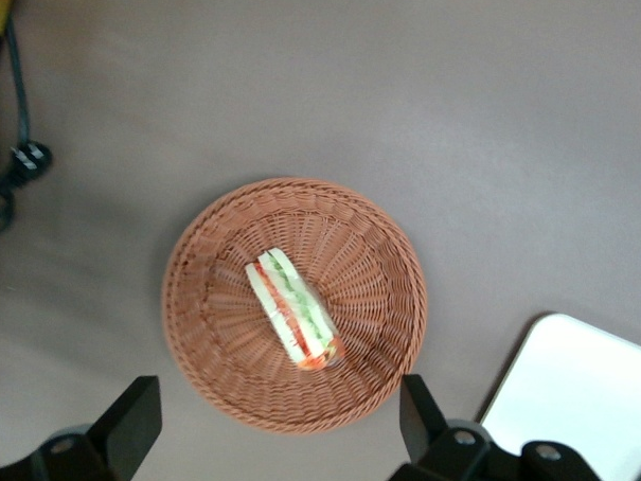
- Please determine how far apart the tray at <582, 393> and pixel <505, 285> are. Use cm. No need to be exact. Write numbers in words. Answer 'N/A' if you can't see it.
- eighteen centimetres
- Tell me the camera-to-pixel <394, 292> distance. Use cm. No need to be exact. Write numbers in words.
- forty-eight centimetres
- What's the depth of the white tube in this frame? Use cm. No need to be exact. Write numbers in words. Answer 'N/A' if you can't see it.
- N/A
